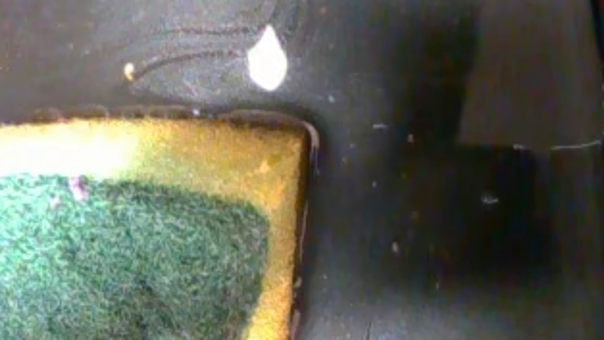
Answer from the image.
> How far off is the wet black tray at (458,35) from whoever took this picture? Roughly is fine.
10 centimeters
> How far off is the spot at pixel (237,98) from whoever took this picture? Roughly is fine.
10 centimeters
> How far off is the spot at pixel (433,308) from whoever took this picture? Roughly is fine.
11 centimeters
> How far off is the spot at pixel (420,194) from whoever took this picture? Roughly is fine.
10 centimeters
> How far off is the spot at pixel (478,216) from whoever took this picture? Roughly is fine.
10 centimeters
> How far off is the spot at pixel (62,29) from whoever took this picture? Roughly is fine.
10 centimeters
